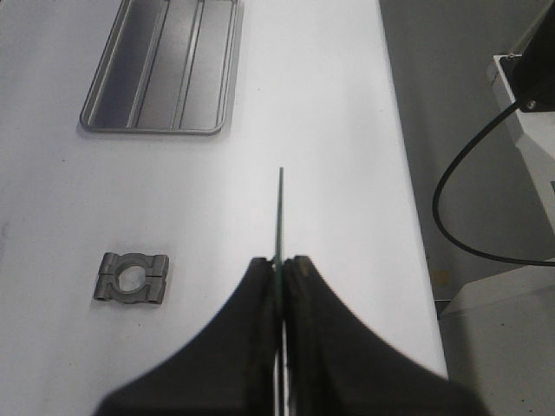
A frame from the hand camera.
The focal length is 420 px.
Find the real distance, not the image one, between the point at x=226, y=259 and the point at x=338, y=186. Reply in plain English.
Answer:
That's roughly 125 mm.
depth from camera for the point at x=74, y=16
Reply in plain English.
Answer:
534 mm from the camera.
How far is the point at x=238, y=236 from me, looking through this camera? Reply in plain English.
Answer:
Roughly 374 mm from the viewpoint.
